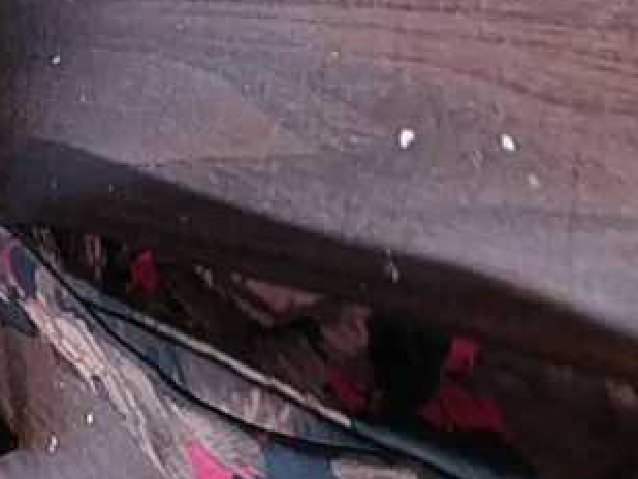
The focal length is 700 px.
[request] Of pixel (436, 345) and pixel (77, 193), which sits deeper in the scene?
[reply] pixel (77, 193)
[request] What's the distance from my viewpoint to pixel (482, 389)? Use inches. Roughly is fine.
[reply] approximately 5in
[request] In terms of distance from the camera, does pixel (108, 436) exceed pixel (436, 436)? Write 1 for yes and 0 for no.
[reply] 1
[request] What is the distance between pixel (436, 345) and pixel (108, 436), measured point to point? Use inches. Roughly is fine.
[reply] approximately 6in
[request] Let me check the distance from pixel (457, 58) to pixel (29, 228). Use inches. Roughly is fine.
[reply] approximately 8in
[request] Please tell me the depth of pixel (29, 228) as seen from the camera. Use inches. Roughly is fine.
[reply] approximately 11in
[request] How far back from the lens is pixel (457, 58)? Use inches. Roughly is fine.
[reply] approximately 5in
